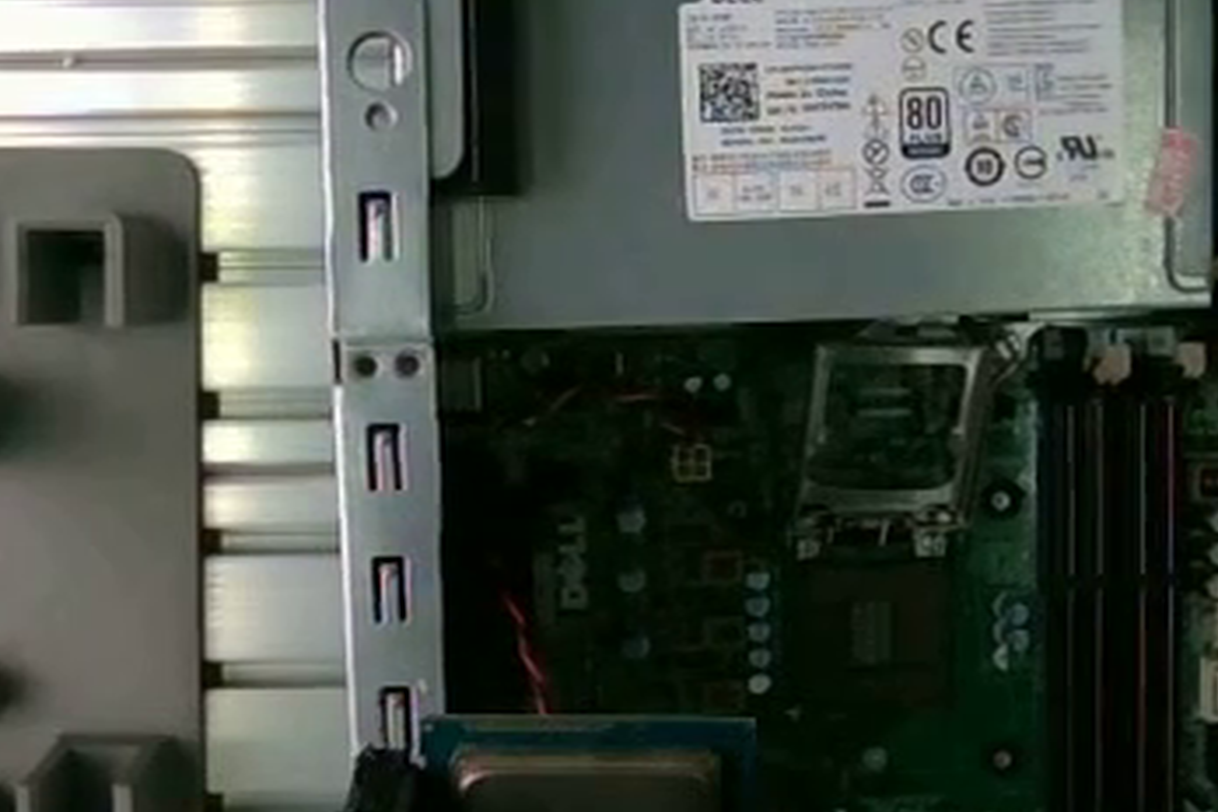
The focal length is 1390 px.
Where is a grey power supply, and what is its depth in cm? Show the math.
Pixel: (855, 89)
Edge pixels: (519, 97), (1208, 78)
Size in the image = sqrt((1208 - 519)^2 + (97 - 78)^2) = 689 px
True size: about 12.1 cm
Depth = focal length * true size / size in the image = 1390 * 12.1 / 689 = 24.4 cm
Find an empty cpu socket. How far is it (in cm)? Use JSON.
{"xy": [901, 411], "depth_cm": 38.7}
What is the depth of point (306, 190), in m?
0.396
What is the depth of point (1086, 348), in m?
0.381
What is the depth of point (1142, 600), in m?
0.388
